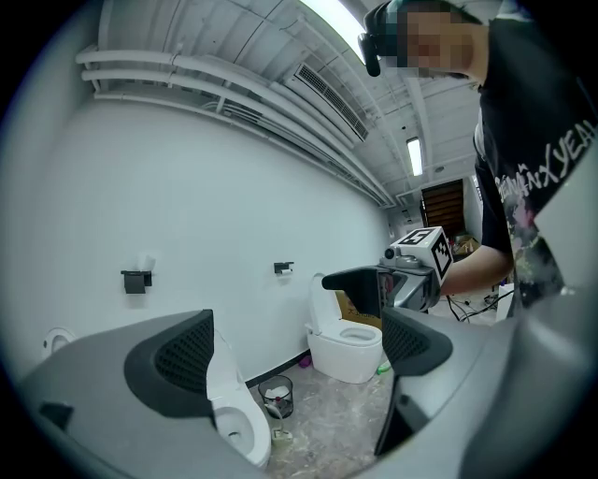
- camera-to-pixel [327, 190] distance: 213 centimeters
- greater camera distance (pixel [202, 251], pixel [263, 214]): Pixel [263, 214]
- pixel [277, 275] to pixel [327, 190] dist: 154 centimeters
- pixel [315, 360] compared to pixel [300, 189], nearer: Pixel [315, 360]
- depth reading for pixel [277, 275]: 129 centimeters
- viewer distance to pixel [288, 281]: 137 centimeters
